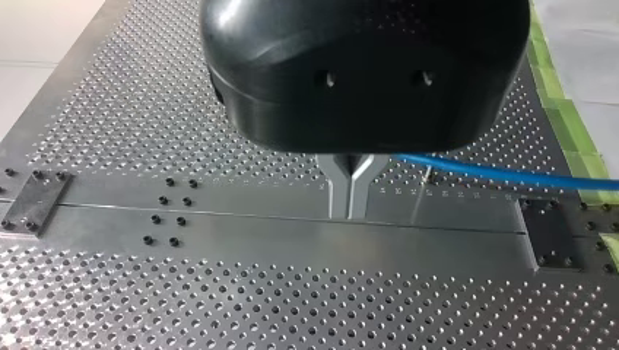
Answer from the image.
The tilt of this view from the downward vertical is 42 degrees.
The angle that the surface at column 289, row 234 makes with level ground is 0 degrees.
